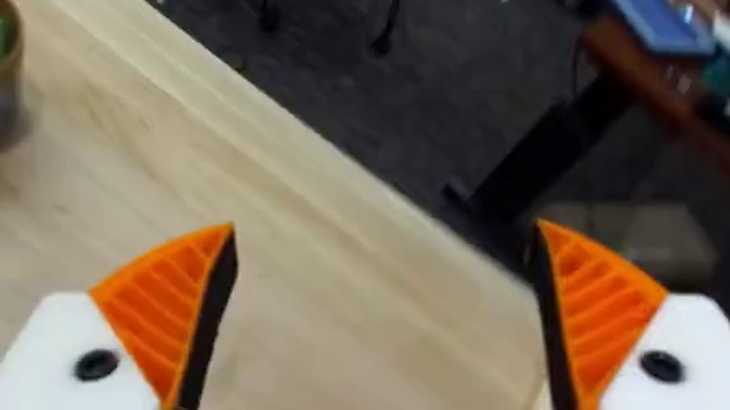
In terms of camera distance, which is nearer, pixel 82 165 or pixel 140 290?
pixel 140 290

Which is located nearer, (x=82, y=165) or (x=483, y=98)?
(x=82, y=165)

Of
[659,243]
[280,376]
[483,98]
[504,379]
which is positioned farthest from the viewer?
[483,98]

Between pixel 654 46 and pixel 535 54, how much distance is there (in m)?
1.41

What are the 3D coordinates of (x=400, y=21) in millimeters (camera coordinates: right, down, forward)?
(146, -749, 2429)

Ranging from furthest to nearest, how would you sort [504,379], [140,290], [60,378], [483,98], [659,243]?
1. [483,98]
2. [659,243]
3. [504,379]
4. [140,290]
5. [60,378]

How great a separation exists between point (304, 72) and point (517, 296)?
154.3cm

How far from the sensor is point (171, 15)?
1961 mm

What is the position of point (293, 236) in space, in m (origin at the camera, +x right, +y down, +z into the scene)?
(-0.073, 0.032, 0.605)

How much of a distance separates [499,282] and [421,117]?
5.069 feet

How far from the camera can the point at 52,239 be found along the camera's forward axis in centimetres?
51.3

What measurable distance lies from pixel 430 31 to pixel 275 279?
6.866ft

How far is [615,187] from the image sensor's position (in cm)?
232.8

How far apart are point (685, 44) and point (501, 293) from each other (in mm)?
1023

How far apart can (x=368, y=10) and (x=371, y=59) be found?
0.919ft

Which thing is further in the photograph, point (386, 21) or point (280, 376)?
point (386, 21)

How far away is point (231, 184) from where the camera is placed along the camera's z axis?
24.11 inches

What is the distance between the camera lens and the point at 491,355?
2.018ft

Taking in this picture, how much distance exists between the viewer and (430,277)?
2.106 feet

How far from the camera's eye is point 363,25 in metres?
2.33

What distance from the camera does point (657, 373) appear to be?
163 mm

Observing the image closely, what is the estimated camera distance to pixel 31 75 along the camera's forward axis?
0.59 metres

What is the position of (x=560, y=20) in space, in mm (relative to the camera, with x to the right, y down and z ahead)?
(969, -919, 2953)
